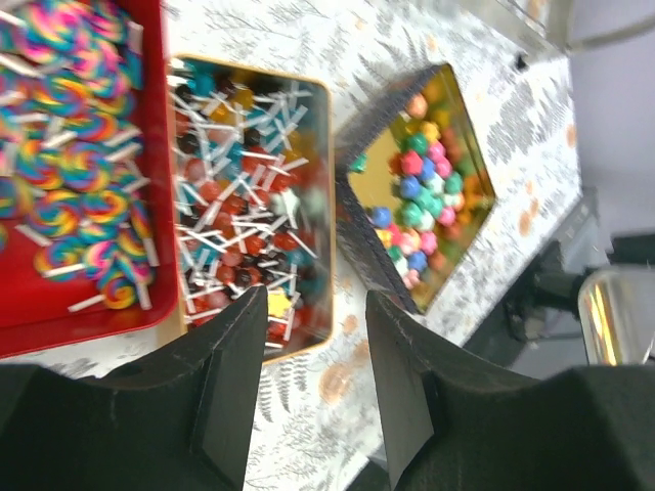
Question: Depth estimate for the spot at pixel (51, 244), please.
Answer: Approx. 21.7 cm

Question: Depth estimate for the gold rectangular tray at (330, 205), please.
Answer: Approx. 29.3 cm

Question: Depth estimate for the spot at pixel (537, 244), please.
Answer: Approx. 64.6 cm

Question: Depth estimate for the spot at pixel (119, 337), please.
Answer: Approx. 25.4 cm

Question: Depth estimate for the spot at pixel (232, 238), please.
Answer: Approx. 27.7 cm

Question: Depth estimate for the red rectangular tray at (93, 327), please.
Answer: Approx. 20.8 cm

